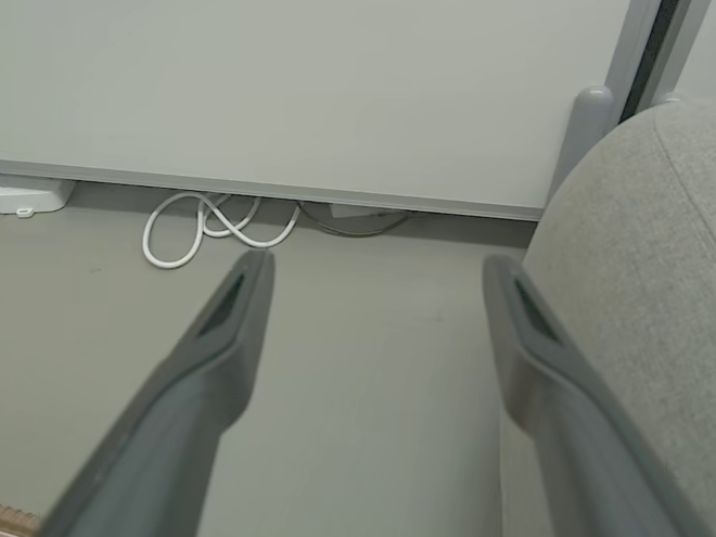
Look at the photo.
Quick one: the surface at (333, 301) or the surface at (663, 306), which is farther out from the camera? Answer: the surface at (333, 301)
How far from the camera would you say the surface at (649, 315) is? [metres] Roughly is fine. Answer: Roughly 0.20 m.
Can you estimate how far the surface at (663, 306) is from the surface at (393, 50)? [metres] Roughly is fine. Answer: About 0.43 m, straight-line.
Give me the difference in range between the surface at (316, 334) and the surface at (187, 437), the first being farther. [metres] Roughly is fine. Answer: 0.53 m behind.
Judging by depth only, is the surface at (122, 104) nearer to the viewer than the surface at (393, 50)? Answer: no
